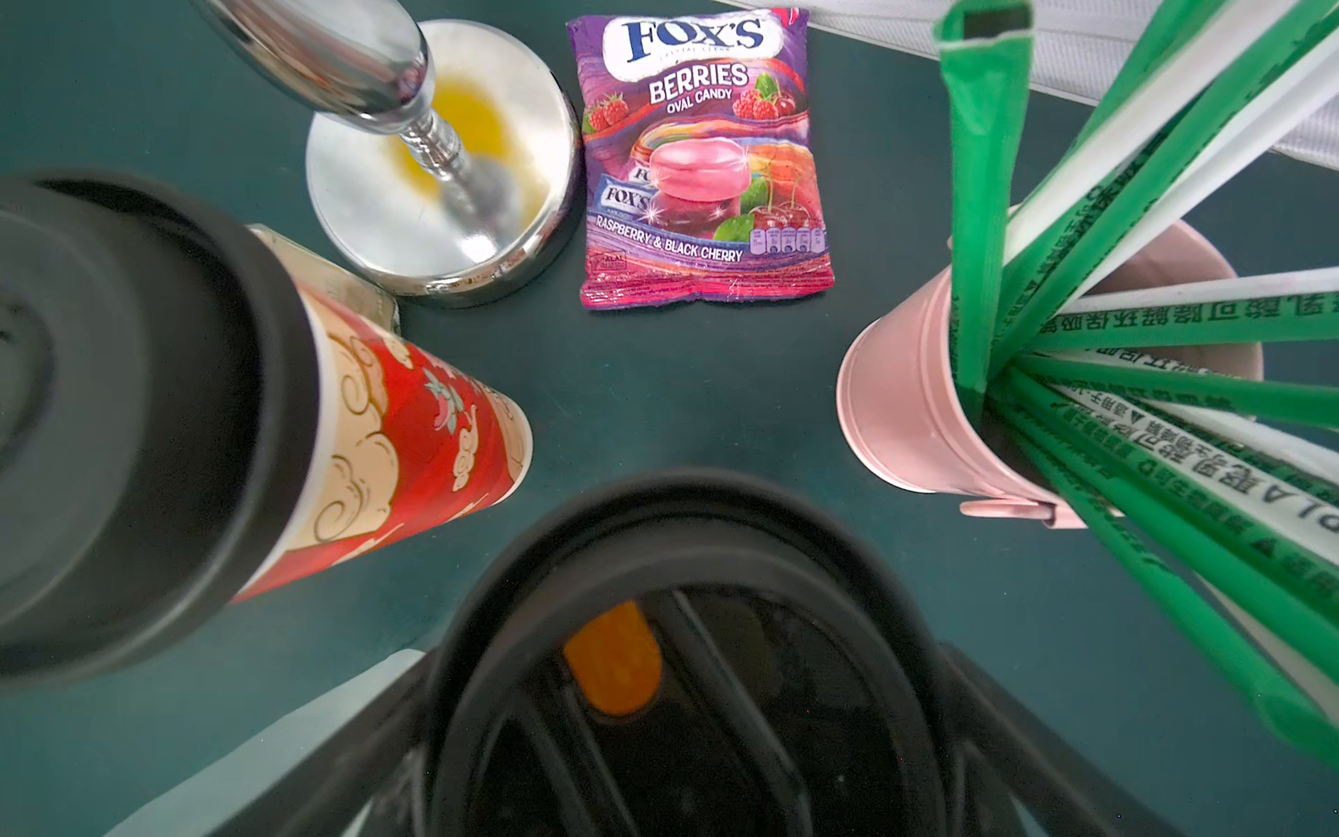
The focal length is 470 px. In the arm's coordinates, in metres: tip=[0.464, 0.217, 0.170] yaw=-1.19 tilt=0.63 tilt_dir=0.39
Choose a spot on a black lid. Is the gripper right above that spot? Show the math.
Black lid: pixel (155, 344)
Where the gripper would land: (685, 566)
Error right in the picture: about -0.085 m
Error up in the picture: about 0.056 m
Picture right, in the arm's axes = (cos(yaw), sin(yaw)) = (cos(-1.19), sin(-1.19)) = (0.372, -0.928)
Picture up, in the arm's axes = (-sin(yaw), cos(yaw)) = (0.928, 0.372)
Move = error right * picture right + error up * picture up = -0.085 * (0.372, -0.928) + 0.056 * (0.928, 0.372) = (0.020, 0.100) m
Goal = tip + move = (0.464, 0.217) + (0.020, 0.100) = (0.484, 0.317) m
Length of the move = sqrt(0.020^2 + 0.100^2) = 0.102 m
Lined up (within 0.02 m)? 0.102 >= 0.02, so no
